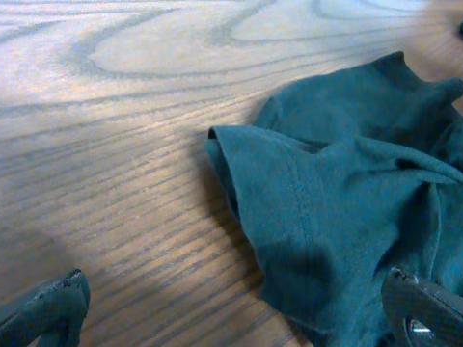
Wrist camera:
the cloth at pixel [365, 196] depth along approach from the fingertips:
0.063m
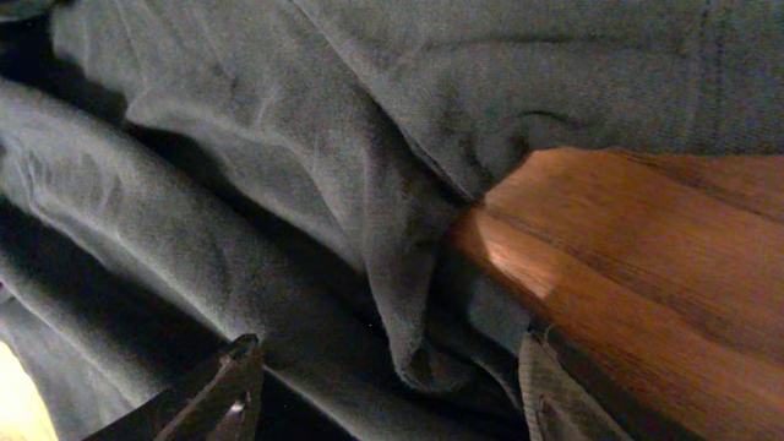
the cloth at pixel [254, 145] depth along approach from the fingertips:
0.051m
